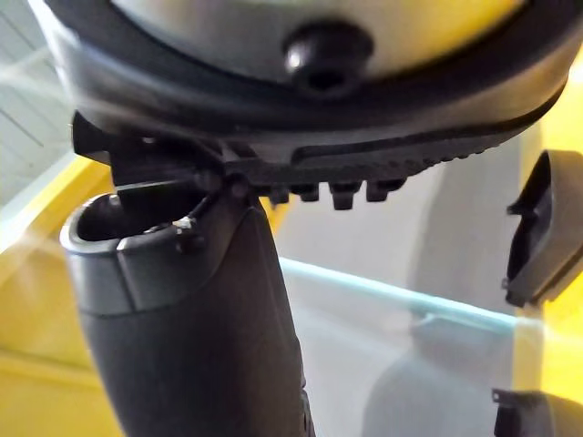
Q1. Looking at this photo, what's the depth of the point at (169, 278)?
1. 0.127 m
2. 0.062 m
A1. 2.

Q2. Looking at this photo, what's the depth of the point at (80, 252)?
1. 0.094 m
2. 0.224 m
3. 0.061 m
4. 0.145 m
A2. 3.

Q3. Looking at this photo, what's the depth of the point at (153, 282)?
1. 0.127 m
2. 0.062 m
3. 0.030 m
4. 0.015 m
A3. 2.

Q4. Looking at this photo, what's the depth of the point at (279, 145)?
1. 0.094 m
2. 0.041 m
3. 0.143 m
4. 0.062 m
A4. 4.

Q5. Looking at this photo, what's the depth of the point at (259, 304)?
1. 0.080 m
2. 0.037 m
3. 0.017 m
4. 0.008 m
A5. 1.

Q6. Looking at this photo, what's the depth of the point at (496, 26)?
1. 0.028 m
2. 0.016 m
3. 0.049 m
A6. 3.

